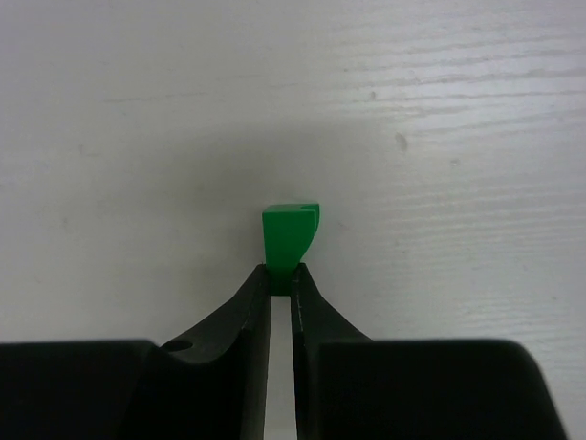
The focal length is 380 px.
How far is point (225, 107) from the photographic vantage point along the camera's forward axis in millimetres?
145

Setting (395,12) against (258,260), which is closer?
(395,12)

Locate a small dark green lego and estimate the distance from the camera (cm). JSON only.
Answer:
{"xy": [290, 231], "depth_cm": 13.1}

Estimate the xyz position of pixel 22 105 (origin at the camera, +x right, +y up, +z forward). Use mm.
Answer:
(-111, 47, 155)

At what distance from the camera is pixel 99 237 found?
0.162m

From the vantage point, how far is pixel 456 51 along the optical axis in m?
0.130

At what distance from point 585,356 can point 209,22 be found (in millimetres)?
193

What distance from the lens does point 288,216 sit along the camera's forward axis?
129 mm

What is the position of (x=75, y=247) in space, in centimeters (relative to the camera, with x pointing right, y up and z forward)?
(-9.6, -1.2, 16.5)

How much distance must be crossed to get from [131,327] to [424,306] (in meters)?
0.128

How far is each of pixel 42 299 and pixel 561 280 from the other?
22.0 centimetres

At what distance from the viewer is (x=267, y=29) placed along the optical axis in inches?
5.40

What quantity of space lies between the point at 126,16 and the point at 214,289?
112 millimetres

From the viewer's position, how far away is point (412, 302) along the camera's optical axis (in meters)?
0.150

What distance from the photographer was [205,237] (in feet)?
0.512

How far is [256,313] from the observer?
0.313 ft

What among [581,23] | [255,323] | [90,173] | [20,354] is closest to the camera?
[20,354]

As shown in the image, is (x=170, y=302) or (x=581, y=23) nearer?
(x=581, y=23)
